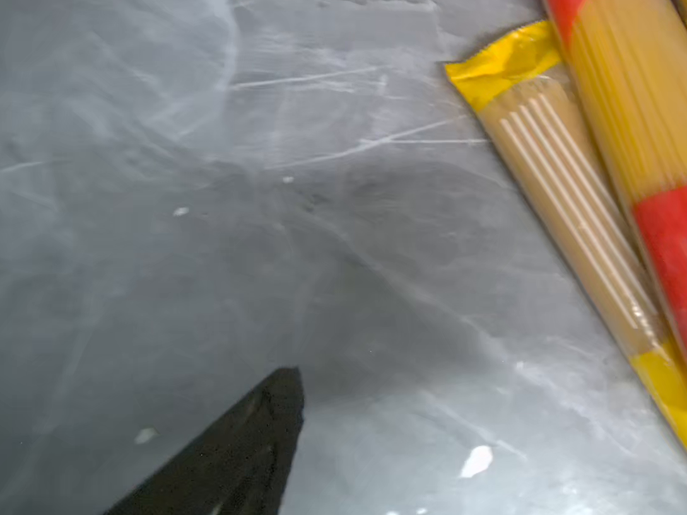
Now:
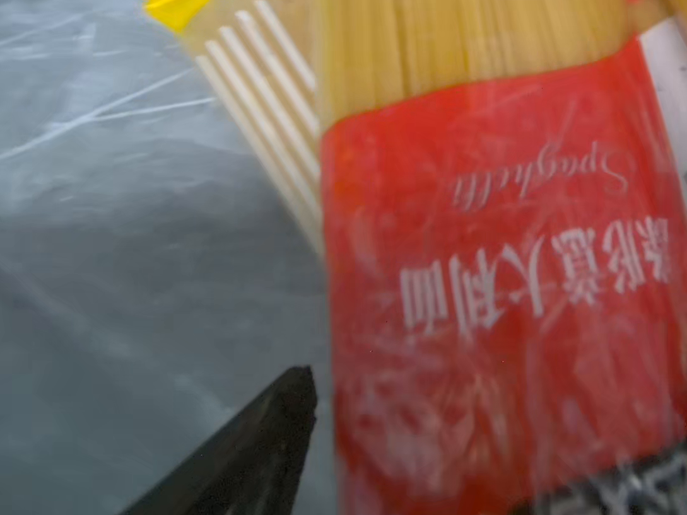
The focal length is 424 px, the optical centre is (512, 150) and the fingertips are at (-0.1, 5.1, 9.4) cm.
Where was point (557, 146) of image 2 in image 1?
out of view
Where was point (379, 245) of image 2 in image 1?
out of view
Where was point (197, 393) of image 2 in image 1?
[475, 327]
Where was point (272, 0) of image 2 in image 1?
[546, 95]
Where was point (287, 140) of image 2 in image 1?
[565, 180]
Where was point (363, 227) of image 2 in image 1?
[685, 241]
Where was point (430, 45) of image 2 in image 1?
[683, 152]
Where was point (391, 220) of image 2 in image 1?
out of view
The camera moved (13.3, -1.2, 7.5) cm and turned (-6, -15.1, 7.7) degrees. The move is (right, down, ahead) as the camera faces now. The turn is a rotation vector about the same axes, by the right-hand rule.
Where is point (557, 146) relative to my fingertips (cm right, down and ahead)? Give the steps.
Match in image 1: out of view, so can't triangulate
Depth: about 7.7 cm
Right of the camera = (x - centre x) * depth / focal length = (557 - 512) * 7.7 / 424 = 0.8 cm
Down from the camera = (y - centre y) * depth / focal length = (146 - 150) * 7.7 / 424 = -0.1 cm
From the fingertips = (right, down, depth) - fingertips = (0.8, -0.1, 7.7) - (-0.1, 5.1, 9.4) = (0.9, -5.2, -1.7) cm
Between the fingers? no
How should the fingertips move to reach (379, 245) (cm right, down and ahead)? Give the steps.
Match in image 1: out of view, so can't triangulate
Depth: about 7.4 cm
Right of the camera: about -2.3 cm
Down from the camera: about 1.5 cm
From the fingertips = (right, down, depth) - fingertips = (-2.3, 1.5, 7.4) - (-0.1, 5.1, 9.4) = (-2.2, -3.6, -2.0) cm
Between the fingers? no
